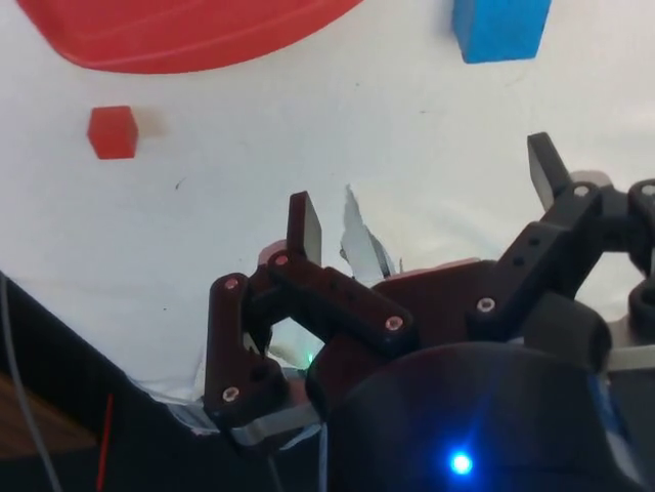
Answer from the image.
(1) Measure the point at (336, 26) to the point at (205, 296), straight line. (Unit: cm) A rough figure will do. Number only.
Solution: 37
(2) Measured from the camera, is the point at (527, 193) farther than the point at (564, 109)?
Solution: Yes
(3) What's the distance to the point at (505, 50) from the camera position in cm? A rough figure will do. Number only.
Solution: 41
